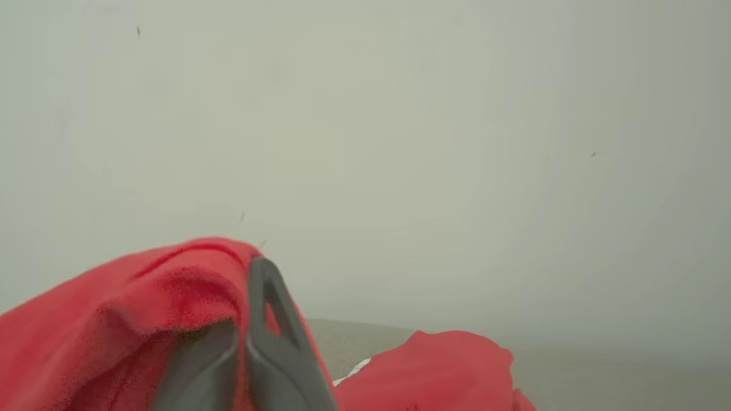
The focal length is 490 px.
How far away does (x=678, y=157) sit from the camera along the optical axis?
633mm

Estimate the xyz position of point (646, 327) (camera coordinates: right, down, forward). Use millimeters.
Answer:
(381, 170, 719)

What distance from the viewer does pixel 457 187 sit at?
627mm

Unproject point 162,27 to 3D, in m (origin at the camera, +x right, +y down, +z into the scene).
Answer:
(-0.227, -0.203, 0.526)

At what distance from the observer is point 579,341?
72.3 cm

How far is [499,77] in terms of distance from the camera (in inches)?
22.97

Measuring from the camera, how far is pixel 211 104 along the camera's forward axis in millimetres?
562

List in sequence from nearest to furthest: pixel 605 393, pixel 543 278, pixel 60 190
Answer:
1. pixel 605 393
2. pixel 60 190
3. pixel 543 278

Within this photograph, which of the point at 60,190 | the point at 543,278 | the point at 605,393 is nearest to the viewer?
the point at 605,393

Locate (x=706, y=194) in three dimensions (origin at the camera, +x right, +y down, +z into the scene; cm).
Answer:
(40.1, -1.0, 65.2)

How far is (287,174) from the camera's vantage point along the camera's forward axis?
60.1 centimetres

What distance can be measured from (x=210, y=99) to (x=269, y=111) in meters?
0.07

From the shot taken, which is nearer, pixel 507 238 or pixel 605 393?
pixel 605 393

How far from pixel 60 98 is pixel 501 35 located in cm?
51.2

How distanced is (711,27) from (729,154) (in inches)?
5.89

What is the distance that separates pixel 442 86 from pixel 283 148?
0.634ft

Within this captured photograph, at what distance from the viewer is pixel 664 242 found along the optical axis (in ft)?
2.21

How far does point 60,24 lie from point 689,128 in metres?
0.73

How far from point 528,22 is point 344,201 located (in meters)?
0.27

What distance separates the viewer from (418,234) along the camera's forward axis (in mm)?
644

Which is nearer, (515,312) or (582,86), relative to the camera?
(582,86)

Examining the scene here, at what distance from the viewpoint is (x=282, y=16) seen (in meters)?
0.54

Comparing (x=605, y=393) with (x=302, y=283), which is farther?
(x=302, y=283)
